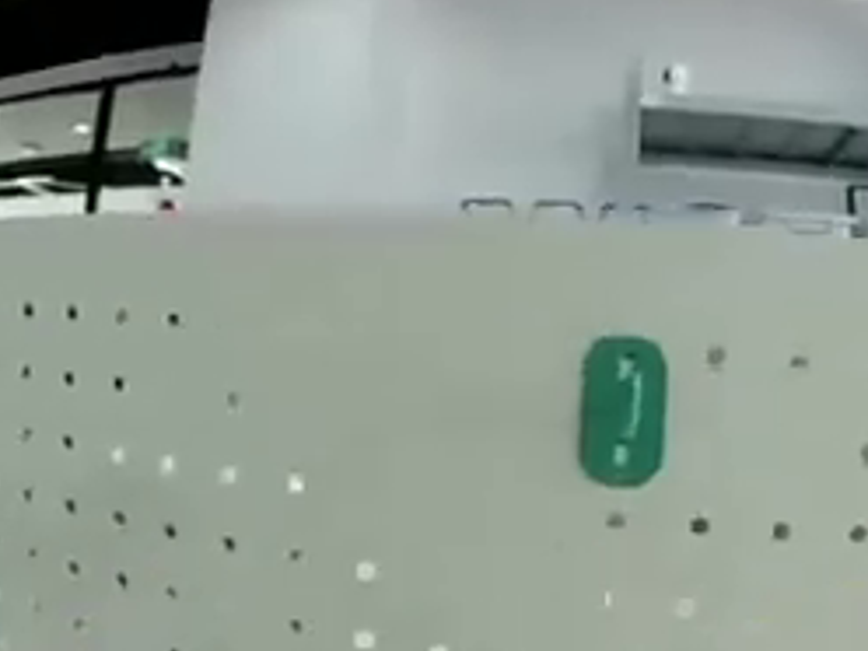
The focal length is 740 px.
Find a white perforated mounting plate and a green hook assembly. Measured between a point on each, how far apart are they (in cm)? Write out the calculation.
White perforated mounting plate: pixel (302, 638), depth ≈ 24.1 cm
Green hook assembly: pixel (624, 407), depth ≈ 21.5 cm
Gap in the image plane ≈ 13.3 cm
Depth gap = 24.1 - 21.5 = 2.6 cm
Straight-line distance = √(gap in the image plane² + depth gap²) = √(13.3² + 2.6²) = 13.6 cm
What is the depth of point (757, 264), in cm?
20.7
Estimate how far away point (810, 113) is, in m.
1.898
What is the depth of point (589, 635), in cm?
21.8
